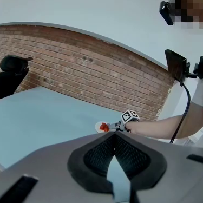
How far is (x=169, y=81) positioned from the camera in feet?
2.65

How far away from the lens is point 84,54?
75.7 cm

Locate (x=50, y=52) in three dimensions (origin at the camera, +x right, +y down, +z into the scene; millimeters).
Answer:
(-587, -517, 756)

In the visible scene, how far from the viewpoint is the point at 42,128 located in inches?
16.08

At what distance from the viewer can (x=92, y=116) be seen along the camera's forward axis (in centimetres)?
70.0

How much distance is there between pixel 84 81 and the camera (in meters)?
0.85

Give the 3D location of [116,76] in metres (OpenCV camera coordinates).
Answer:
(0.156, -0.268, 0.819)

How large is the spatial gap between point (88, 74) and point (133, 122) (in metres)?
0.65

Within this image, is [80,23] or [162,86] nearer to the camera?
[80,23]

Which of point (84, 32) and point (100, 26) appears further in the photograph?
point (84, 32)

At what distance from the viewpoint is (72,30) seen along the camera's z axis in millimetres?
614

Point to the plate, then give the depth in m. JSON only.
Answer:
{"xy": [97, 127], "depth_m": 0.585}

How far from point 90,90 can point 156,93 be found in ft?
2.66

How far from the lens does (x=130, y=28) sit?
52.2cm

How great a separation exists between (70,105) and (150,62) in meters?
0.95

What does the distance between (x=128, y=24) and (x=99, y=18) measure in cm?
26.6

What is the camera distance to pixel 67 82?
0.86 m
